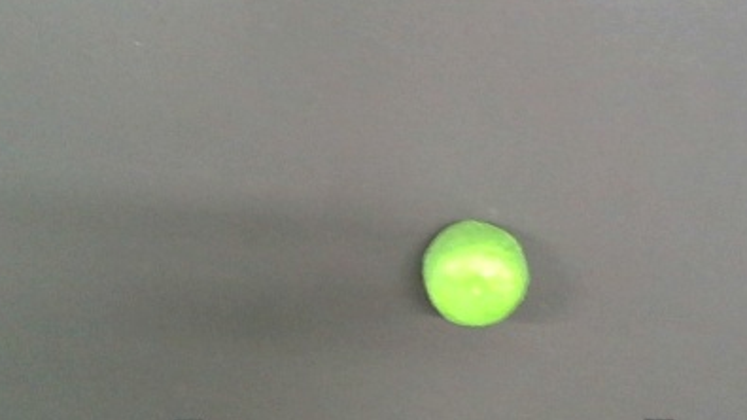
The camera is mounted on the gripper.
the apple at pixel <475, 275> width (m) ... 0.075
